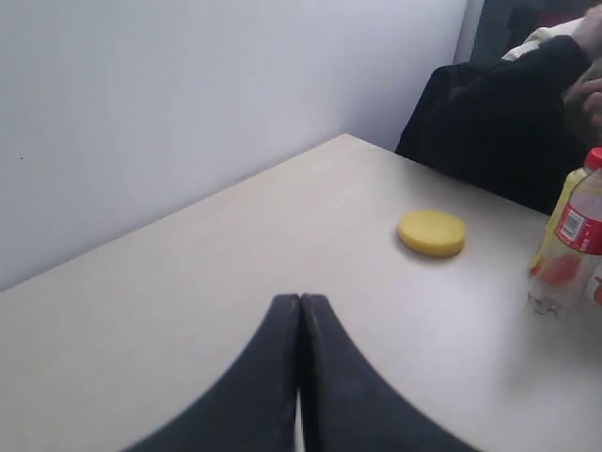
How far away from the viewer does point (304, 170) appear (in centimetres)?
89.6

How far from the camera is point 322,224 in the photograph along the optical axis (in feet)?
2.45

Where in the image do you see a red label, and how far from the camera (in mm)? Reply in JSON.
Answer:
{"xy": [576, 247], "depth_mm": 521}

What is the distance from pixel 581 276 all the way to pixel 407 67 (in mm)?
652

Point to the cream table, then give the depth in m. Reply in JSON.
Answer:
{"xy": [235, 254], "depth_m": 0.672}

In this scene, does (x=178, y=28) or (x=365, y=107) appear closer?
(x=178, y=28)

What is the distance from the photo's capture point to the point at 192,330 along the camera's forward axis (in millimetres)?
552

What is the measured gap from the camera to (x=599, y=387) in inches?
20.08

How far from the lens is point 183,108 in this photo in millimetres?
665

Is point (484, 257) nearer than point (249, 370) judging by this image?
No

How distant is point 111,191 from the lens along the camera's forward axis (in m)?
0.64

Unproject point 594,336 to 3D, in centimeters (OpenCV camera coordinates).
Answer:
(36.2, 16.1, 57.5)

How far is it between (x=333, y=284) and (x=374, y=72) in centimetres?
52.5

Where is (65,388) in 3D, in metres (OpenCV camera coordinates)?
(-0.240, 0.187, 0.479)

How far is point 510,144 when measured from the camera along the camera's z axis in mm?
774

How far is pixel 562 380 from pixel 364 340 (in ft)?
0.71

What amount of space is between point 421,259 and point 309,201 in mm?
222

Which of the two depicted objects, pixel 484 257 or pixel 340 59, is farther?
pixel 340 59

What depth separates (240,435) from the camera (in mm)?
61

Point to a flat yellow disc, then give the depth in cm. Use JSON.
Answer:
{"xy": [432, 234], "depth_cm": 69.3}
